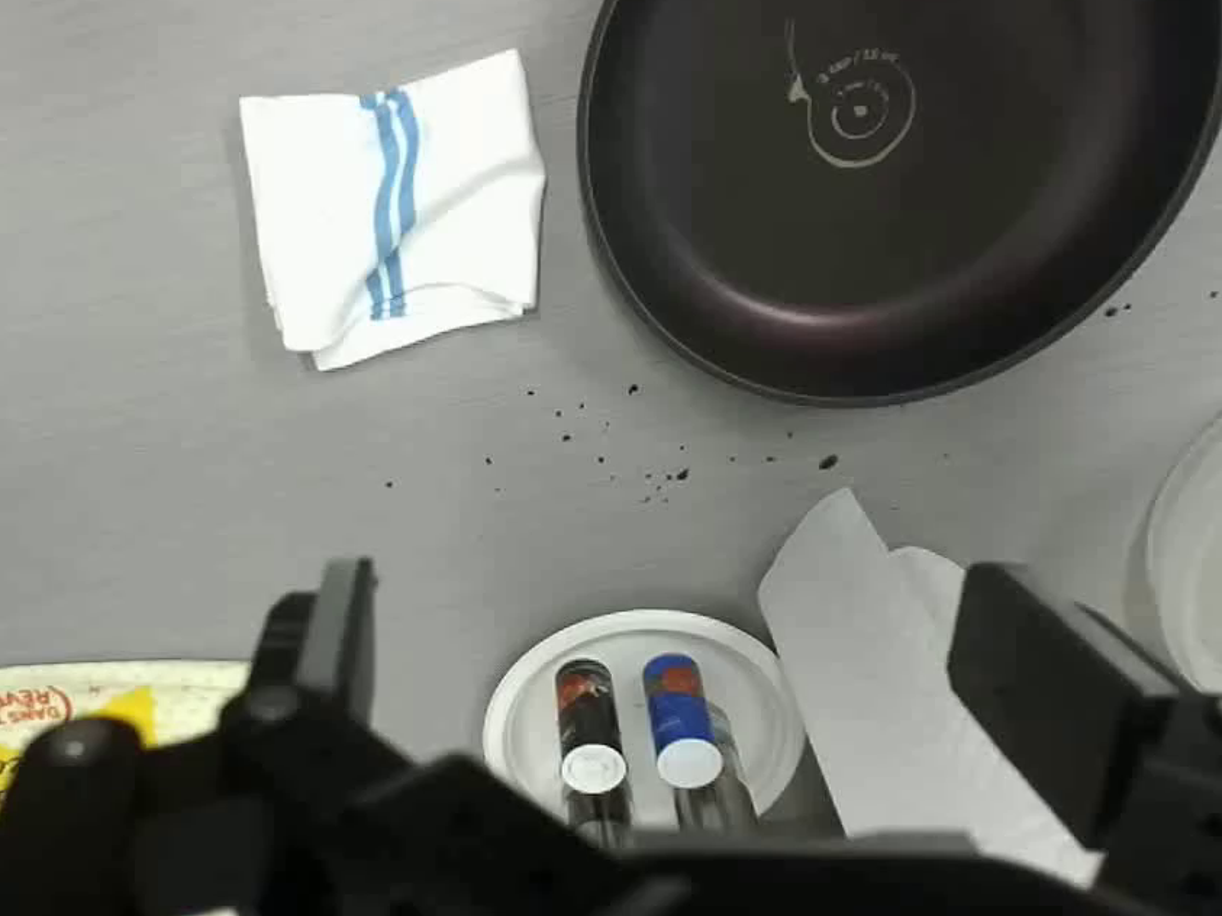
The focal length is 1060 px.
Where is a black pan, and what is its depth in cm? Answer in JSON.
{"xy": [996, 202], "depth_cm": 58.3}
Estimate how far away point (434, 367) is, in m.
0.658
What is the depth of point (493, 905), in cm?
8.2
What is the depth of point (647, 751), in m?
0.732
